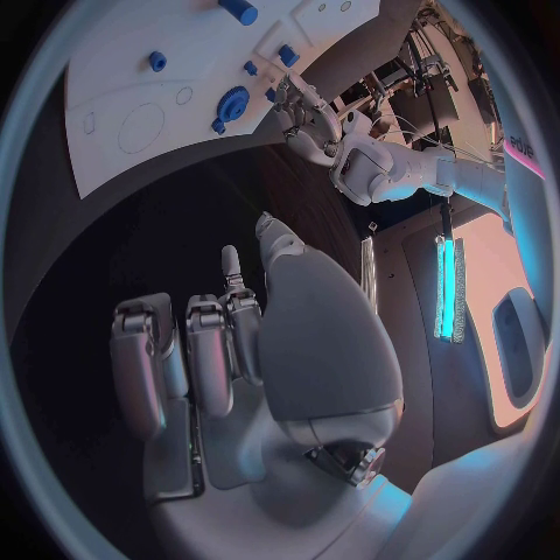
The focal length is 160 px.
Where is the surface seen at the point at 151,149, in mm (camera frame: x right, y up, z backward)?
(-185, 154, -157)

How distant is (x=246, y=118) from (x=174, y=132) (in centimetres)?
18.5

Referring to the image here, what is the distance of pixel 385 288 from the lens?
1699mm

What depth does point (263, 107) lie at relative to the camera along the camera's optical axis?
0.284 m

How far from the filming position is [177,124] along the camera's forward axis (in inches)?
6.37

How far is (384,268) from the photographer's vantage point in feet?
6.161

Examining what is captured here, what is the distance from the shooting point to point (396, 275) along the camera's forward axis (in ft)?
5.471

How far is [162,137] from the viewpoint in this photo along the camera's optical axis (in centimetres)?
15.7

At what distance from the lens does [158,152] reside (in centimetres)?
17.3

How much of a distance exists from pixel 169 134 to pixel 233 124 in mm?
159

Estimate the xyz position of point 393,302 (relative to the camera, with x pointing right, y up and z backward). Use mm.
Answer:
(1346, -213, -1502)

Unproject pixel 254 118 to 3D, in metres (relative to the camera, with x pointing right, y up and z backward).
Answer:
(-0.052, 0.315, -0.304)

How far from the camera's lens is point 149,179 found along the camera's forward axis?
217 mm

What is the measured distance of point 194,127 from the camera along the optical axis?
19.5 centimetres
